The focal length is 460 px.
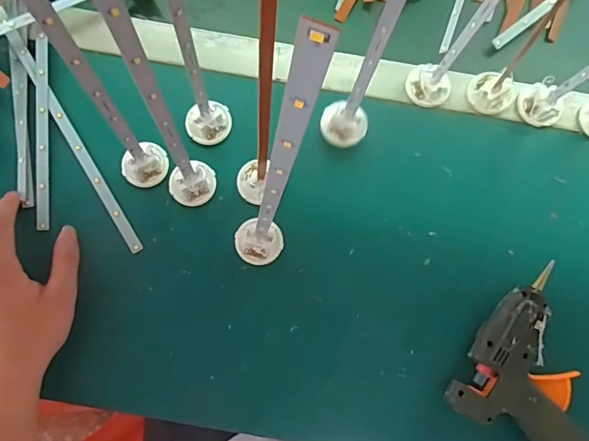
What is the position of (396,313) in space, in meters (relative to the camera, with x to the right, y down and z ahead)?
(0.083, 0.079, 0.386)

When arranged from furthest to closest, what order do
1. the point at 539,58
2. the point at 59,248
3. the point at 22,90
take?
the point at 539,58
the point at 22,90
the point at 59,248

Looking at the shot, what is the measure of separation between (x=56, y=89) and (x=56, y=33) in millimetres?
207

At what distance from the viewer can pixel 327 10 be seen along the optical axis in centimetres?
45.5

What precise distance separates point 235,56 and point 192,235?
165mm

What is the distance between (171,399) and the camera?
1.154 ft

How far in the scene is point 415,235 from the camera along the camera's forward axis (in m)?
0.402

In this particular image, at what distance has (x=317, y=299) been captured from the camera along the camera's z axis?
0.384 metres

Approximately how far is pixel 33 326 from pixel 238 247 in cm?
16.7

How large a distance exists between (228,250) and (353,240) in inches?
4.17

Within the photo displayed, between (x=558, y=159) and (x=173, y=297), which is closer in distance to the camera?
(x=173, y=297)

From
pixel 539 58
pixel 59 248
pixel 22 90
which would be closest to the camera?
pixel 59 248

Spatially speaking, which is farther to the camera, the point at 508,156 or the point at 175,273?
the point at 508,156

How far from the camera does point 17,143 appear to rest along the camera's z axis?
1.294 feet

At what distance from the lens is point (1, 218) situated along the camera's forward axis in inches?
13.74

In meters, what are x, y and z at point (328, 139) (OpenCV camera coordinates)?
(0.027, -0.067, 0.406)

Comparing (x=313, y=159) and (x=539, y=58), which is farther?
(x=539, y=58)

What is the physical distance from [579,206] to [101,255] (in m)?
0.407

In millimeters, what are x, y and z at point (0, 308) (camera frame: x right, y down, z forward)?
(-215, 65, 321)

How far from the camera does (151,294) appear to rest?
0.374 metres

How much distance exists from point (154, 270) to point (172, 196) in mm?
65

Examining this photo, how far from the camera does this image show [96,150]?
39.7cm

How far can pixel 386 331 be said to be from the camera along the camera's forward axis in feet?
1.256
